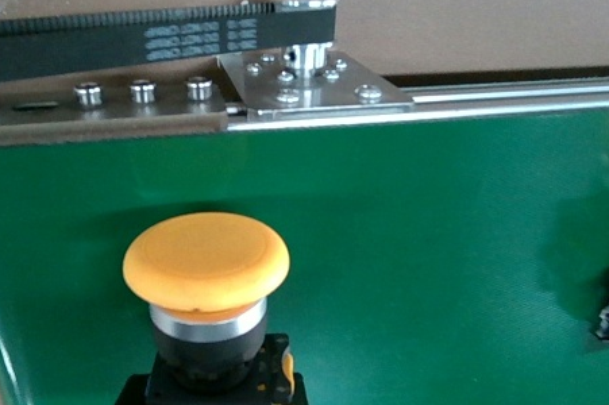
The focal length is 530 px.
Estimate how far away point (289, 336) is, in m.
0.178
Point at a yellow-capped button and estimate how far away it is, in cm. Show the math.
Location: (197, 261)
Edge pixels: (124, 262), (288, 262)
Apparent span = 288 − 124 = 164 px
Real span ≈ 3.9 cm
Distance from the camera = focal length × real span ÷ apparent span = 530 × 3.9 ÷ 164 = 12.6 cm
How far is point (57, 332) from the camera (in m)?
0.160
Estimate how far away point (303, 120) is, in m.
0.143
